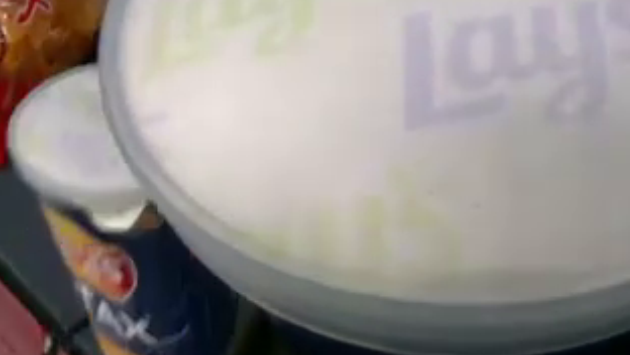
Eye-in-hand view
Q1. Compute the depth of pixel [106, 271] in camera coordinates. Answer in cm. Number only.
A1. 23.2

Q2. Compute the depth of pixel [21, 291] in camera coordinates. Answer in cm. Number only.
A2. 43.6

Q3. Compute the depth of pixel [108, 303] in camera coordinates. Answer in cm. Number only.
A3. 24.7

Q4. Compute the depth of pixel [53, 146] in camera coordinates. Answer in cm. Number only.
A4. 21.9

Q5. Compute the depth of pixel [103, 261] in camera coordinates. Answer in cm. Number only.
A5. 22.8

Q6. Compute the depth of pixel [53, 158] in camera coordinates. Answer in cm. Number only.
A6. 21.5

